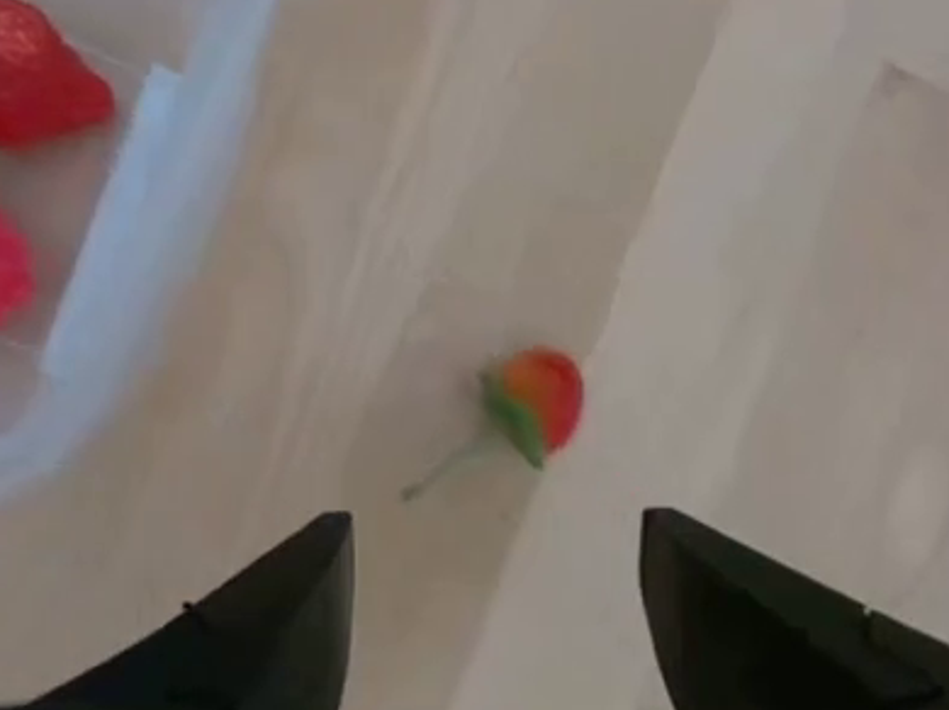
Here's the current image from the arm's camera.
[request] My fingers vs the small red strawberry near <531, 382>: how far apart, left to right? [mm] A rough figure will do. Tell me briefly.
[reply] Approximately 17 millimetres to the right.
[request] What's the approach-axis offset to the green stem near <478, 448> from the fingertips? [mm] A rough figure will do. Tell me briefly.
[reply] Still 93 millimetres.
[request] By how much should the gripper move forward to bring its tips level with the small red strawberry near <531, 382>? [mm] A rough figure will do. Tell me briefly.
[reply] 89 millimetres or so.
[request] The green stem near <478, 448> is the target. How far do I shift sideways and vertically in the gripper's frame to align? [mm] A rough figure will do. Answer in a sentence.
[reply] The gripper should go 5 millimetres to the right and 26 millimetres down.
